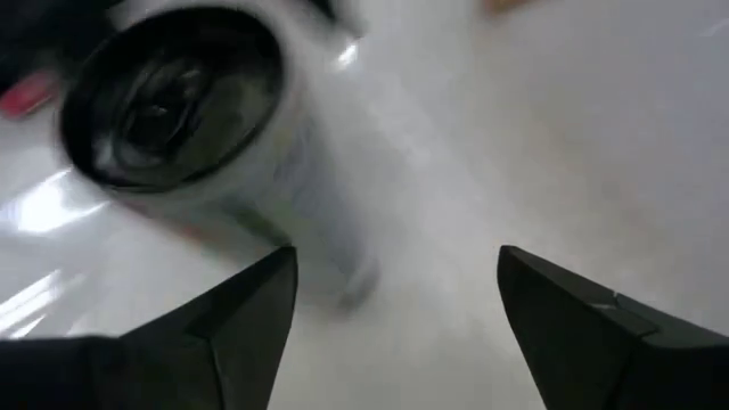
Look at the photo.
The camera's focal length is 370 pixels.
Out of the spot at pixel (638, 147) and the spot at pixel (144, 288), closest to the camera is the spot at pixel (638, 147).
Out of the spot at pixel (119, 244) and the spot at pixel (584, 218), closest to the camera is the spot at pixel (584, 218).
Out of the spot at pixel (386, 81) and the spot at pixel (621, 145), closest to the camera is the spot at pixel (621, 145).
